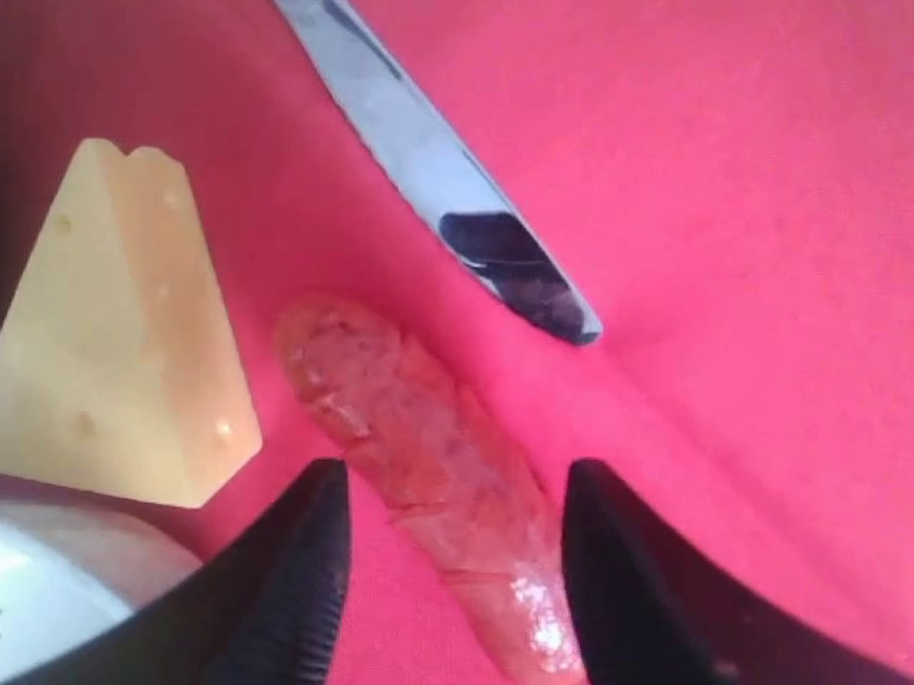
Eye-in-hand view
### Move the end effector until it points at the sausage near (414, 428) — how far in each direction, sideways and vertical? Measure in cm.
Left by 0.7 cm and up by 0.4 cm

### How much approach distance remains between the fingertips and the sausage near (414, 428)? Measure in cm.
1.7 cm

